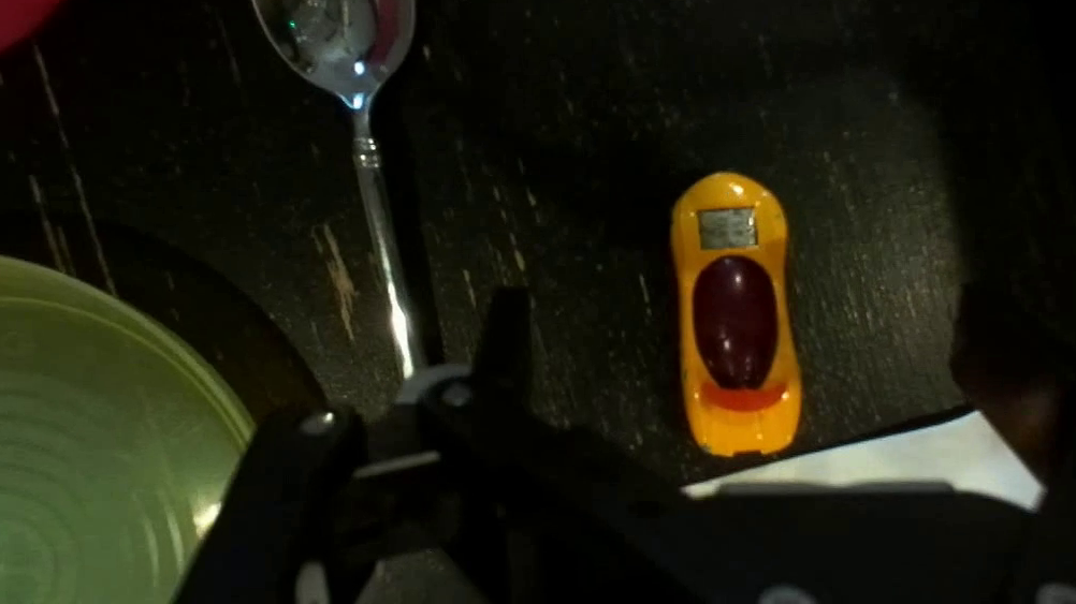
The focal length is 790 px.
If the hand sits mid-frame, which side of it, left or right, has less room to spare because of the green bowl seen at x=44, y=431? Left.
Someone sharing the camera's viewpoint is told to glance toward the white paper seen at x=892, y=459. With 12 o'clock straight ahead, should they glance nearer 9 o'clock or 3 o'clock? 3 o'clock.
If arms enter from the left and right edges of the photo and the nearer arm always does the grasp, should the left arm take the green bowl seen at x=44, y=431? Yes.
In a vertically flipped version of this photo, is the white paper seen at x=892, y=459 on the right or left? Right.
